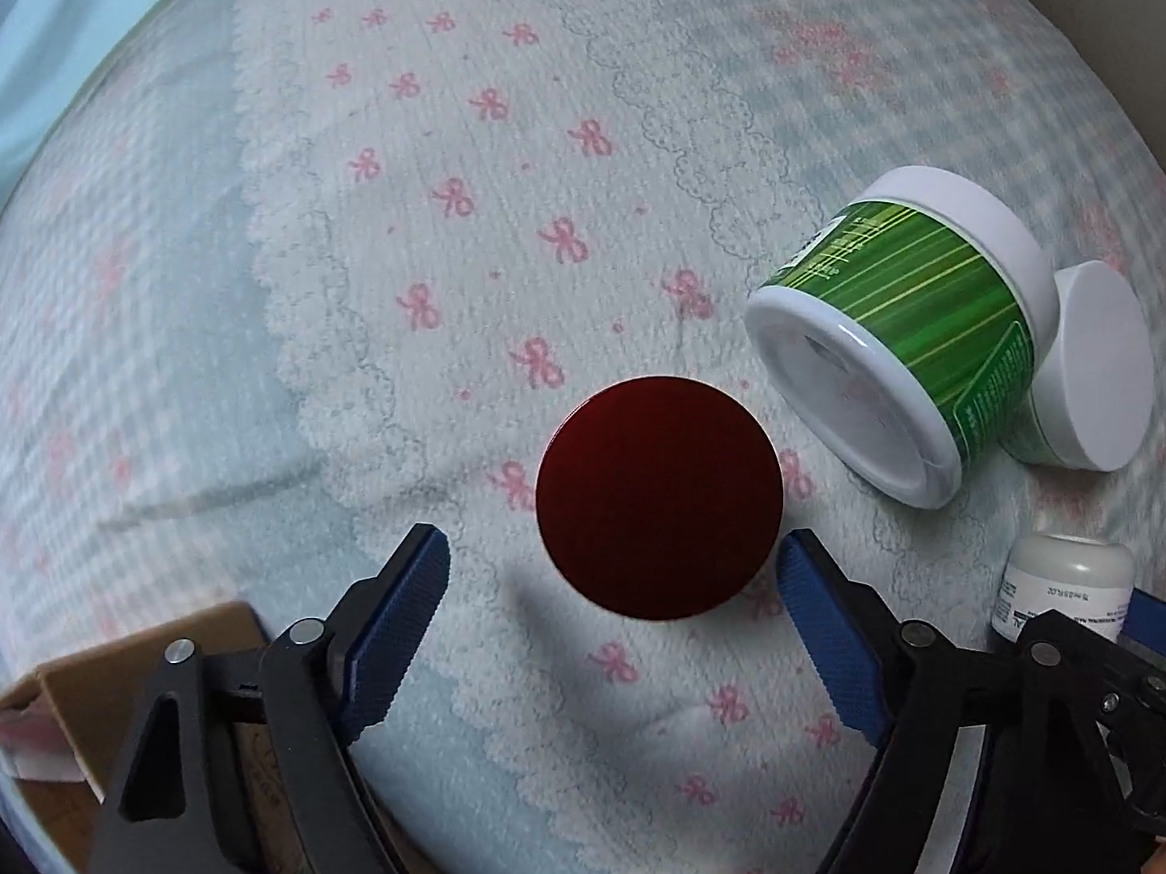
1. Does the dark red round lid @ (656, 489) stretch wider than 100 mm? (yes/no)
no
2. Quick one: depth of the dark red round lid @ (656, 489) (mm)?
That's 95 mm.
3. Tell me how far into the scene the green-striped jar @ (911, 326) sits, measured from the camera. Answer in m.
Roughly 0.075 m from the viewpoint.
